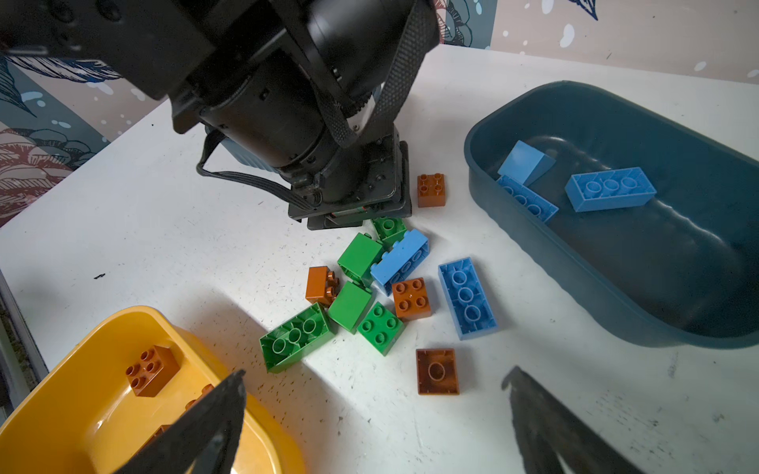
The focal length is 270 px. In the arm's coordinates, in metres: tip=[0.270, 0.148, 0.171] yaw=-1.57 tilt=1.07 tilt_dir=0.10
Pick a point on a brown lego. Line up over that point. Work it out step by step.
Brown lego: at (436, 376)
Where the gripper would land: (411, 406)
Error right in the picture ≈ 0.023 m
Error up in the picture ≈ 0.019 m
Picture right, in the arm's axes = (cos(yaw), sin(yaw)) = (cos(-1.57), sin(-1.57)) = (0.001, -1.000)
Picture up, in the arm's axes = (-sin(yaw), cos(yaw)) = (1.000, 0.001)
Move = error right * picture right + error up * picture up = 0.023 * (0.001, -1.000) + 0.019 * (1.000, 0.001) = (0.019, -0.023) m
New position = tip + move = (0.270, 0.148) + (0.019, -0.023) = (0.289, 0.125) m
Distance to move = sqrt(0.019^2 + (-0.023)^2) = 0.030 m
Lined up before moving (within 0.02 m)? 0.030 >= 0.02, so no
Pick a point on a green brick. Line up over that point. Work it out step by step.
Green brick: at (306, 331)
Where the gripper would land: (411, 406)
Error right in the picture ≈ -0.092 m
Error up in the picture ≈ 0.058 m
Picture right, in the arm's axes = (cos(yaw), sin(yaw)) = (cos(-1.57), sin(-1.57)) = (0.001, -1.000)
Picture up, in the arm's axes = (-sin(yaw), cos(yaw)) = (1.000, 0.001)
Move = error right * picture right + error up * picture up = -0.092 * (0.001, -1.000) + 0.058 * (1.000, 0.001) = (0.058, 0.092) m
New position = tip + move = (0.270, 0.148) + (0.058, 0.092) = (0.328, 0.240) m
Distance to move = sqrt(0.058^2 + 0.092^2) = 0.109 m
Lined up before moving (within 0.02 m)? 0.109 >= 0.02, so no
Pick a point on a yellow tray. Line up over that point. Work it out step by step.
Yellow tray: at (83, 423)
Where the gripper would land: (411, 406)
Error right in the picture ≈ -0.312 m
Error up in the picture ≈ -0.008 m
Picture right, in the arm's axes = (cos(yaw), sin(yaw)) = (cos(-1.57), sin(-1.57)) = (0.001, -1.000)
Picture up, in the arm's axes = (-sin(yaw), cos(yaw)) = (1.000, 0.001)
Move = error right * picture right + error up * picture up = -0.312 * (0.001, -1.000) + (-0.008) * (1.000, 0.001) = (-0.008, 0.312) m
New position = tip + move = (0.270, 0.148) + (-0.008, 0.312) = (0.262, 0.460) m
Distance to move = sqrt((-0.008)^2 + 0.312^2) = 0.312 m
Lined up before moving (within 0.02 m)? 0.312 >= 0.02, so no
